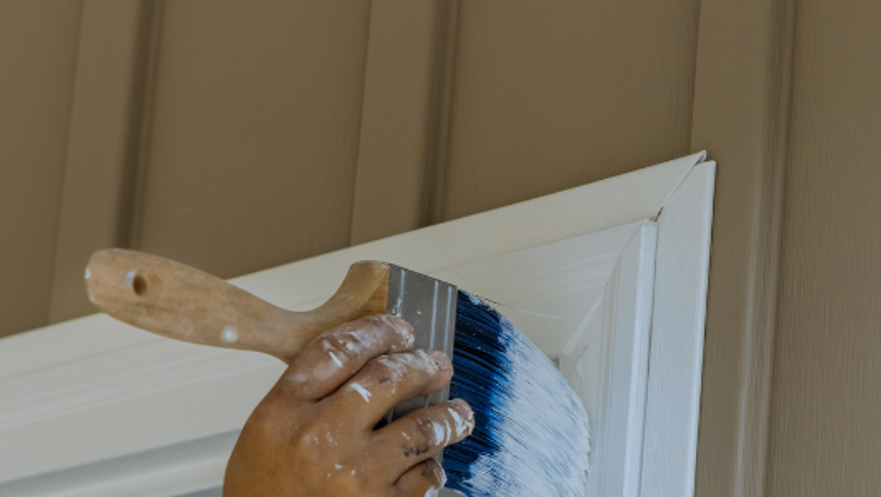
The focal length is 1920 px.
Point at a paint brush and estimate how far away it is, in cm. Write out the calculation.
Position in the image: (445, 319)
Edges: (95, 254), (585, 459)
Span in pixels = √((585 - 95)² + (459 - 254)²) = 531 px
True span ≈ 23.9 cm
Depth = focal length × true span / span in pixels = 1920 × 23.9 / 531 = 86.4 cm
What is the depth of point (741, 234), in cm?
88.6
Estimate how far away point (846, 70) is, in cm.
88.5
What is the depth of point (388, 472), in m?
0.804
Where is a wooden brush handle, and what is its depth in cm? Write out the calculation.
Position in the image: (222, 302)
Edges: (89, 292), (382, 312)
Span in pixels = √((382 - 89)² + (312 - 292)²) = 294 px
True span ≈ 12.0 cm
Depth = focal length × true span / span in pixels = 1920 × 12.0 / 294 = 78.4 cm
